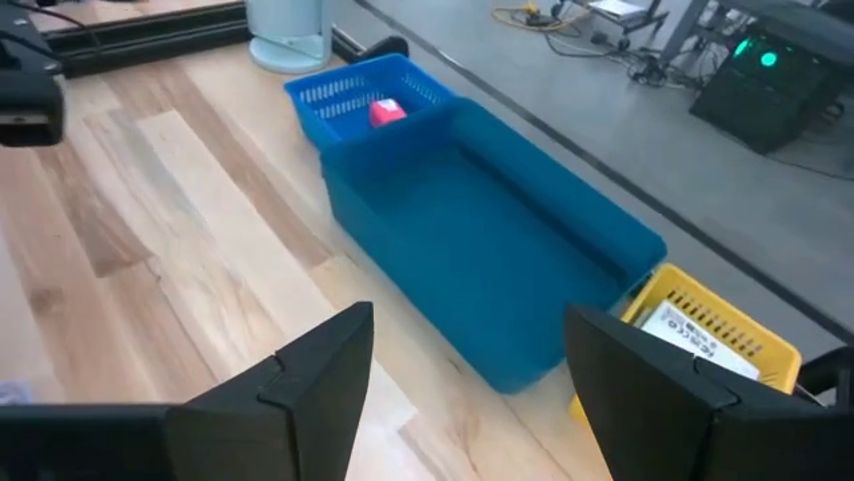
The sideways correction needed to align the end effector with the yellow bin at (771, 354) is 249 millimeters right.
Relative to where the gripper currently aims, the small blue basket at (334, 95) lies 116 millimeters left and 39 millimeters up.
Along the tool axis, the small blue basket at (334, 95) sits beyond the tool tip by 409 millimeters.
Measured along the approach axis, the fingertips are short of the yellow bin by 178 millimeters.
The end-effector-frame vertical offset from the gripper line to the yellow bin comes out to 138 millimeters down.
